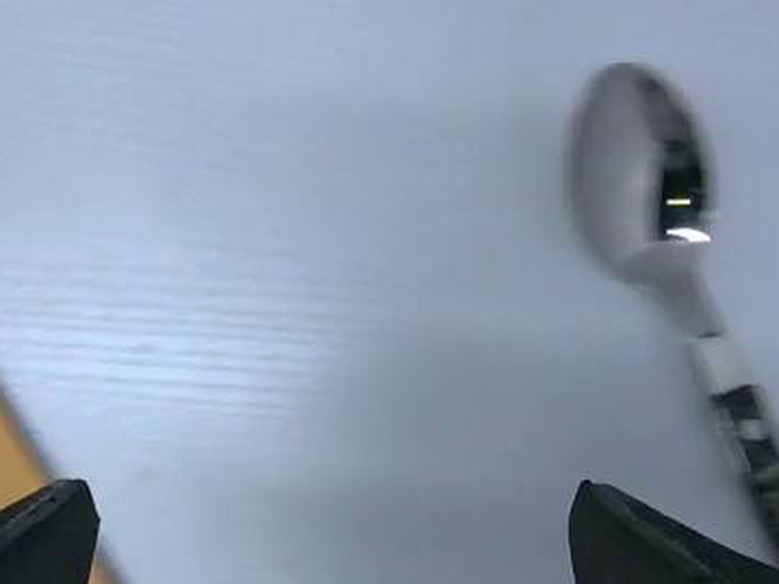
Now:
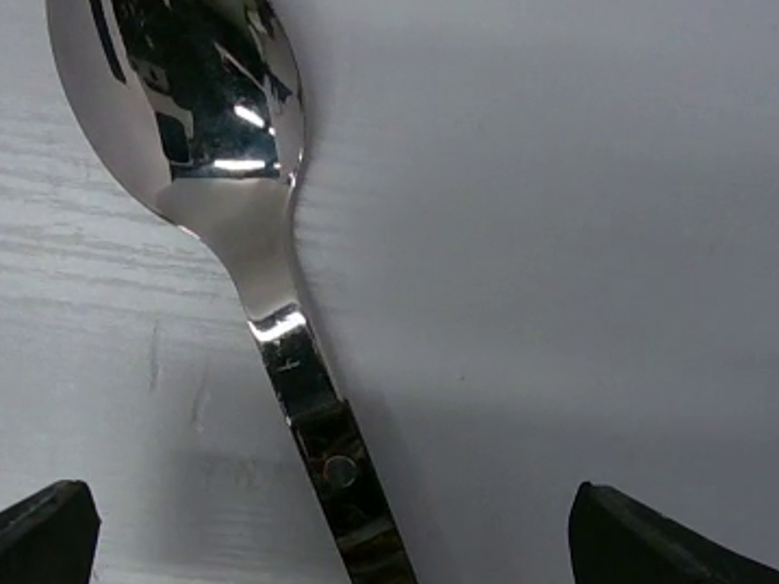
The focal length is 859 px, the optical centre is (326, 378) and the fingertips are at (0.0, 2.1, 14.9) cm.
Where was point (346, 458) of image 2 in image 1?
[759, 421]
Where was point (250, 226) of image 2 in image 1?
[680, 269]
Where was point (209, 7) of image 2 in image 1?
[671, 139]
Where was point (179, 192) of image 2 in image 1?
[642, 250]
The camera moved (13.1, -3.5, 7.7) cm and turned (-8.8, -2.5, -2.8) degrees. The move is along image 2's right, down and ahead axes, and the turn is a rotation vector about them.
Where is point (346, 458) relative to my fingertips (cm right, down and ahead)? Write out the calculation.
Match in image 1: (759, 421)
Lens distortion: small
Corrected for the turn = (759, 421) rotated by (8.8, 2.5, 2.8) degrees = (809, 311)
Parallax in x = 809 − 346 = 463 px
Pixels from centre = 809 − 326 = 483 px
Depth = (focal length × move right − pixels from centre × move ahead) / parallax = (859 × 13.1 − 483 × 7.7) / 463 = (11252.9 − 3719.1) / 463 = 7533.8 / 463 = 16.3 cm
Right of the camera = (x − centre x) × depth / focal length = (346 − 326) × 16.3 / 859 = 0.4 cm
Down from the camera = (y − centre y) × depth / focal length = (458 − 378) × 16.3 / 859 = 1.5 cm
Offset = (right, down, depth) − fingertips = (0.4, 1.5, 16.3) − (0.0, 2.1, 14.9) = (0.4, -0.6, 1.4) cm
Would the fingertips close on that exact spot? maybe
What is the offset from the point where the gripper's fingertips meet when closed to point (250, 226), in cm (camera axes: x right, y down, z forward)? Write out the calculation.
Match in image 1: (680, 269)
Lens distortion: small
Corrected for the turn = (680, 269) rotated by (8.8, 2.5, 2.8) degrees = (745, 147)
Parallax in x = 745 − 250 = 495 px
Pixels from centre = 745 − 326 = 419 px
Depth = (focal length × move right − pixels from centre × move ahead) / parallax = (859 × 13.1 − 419 × 7.7) / 495 = (11252.9 − 3226.3) / 495 = 8026.6 / 495 = 16.2 cm
Right of the camera = (x − centre x) × depth / focal length = (250 − 326) × 16.2 / 859 = -1.4 cm
Down from the camera = (y − centre y) × depth / focal length = (226 − 378) × 16.2 / 859 = -2.9 cm
Offset = (right, down, depth) − fingertips = (-1.4, -2.9, 16.2) − (0.0, 2.1, 14.9) = (-1.4, -5.0, 1.3) cm
Would the fingertips close on that exact spot? no
